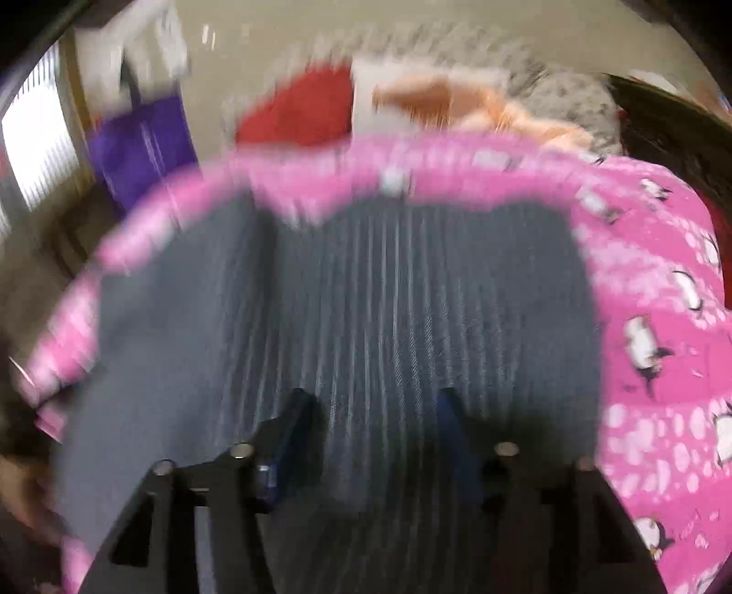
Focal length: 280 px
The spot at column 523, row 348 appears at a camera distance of 120 millimeters.
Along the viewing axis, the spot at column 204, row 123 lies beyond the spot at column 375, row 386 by 654 millimeters.
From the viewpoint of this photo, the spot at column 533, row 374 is 113 millimeters away.
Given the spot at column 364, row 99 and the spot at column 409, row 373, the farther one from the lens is the spot at column 364, row 99.
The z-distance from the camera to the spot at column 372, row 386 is 120 millimeters.
